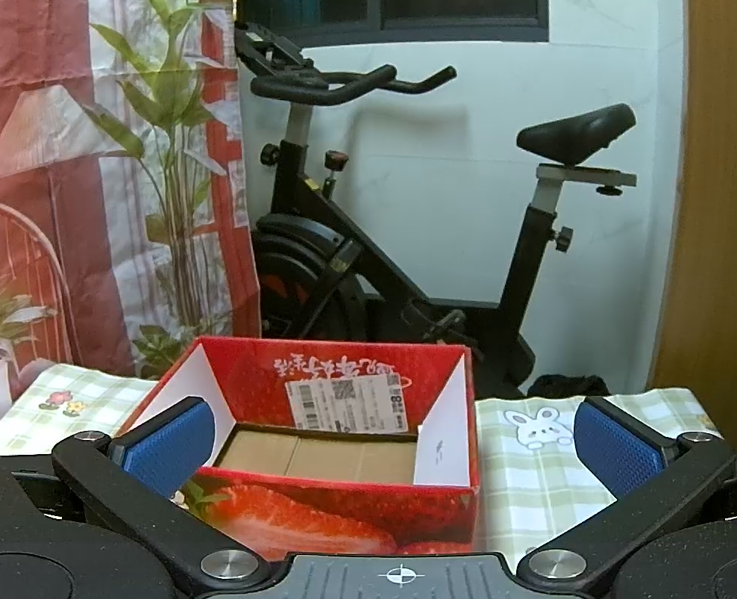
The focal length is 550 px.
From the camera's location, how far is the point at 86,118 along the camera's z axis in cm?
79.7

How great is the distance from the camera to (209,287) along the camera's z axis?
115.9 cm

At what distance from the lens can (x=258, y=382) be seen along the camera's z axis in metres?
0.632

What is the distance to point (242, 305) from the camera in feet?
4.139

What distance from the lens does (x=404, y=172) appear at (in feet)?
4.807

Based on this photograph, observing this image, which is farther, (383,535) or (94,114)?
(94,114)

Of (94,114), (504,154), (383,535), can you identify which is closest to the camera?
(383,535)

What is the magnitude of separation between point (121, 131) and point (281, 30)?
0.943m

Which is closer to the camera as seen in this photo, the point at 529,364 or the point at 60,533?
the point at 60,533

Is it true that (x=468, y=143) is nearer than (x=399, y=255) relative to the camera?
Yes

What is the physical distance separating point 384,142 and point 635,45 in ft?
2.325

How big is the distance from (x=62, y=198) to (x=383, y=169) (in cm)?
90.1

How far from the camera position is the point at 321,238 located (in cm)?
130.1

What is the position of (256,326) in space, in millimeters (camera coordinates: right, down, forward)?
(-269, 65, 1320)

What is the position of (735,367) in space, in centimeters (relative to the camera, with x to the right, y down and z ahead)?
(55.5, 11.2, 71.3)

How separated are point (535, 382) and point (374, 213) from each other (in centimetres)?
64.8

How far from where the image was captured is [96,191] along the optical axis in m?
0.852

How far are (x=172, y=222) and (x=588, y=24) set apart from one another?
104.8 centimetres

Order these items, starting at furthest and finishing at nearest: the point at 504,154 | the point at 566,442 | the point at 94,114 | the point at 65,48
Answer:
the point at 504,154 > the point at 94,114 > the point at 65,48 > the point at 566,442

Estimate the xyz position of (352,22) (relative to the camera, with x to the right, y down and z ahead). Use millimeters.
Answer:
(-55, -825, 1527)

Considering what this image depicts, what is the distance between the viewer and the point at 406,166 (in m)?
1.457

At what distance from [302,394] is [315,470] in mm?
88

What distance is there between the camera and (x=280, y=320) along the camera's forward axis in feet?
4.682
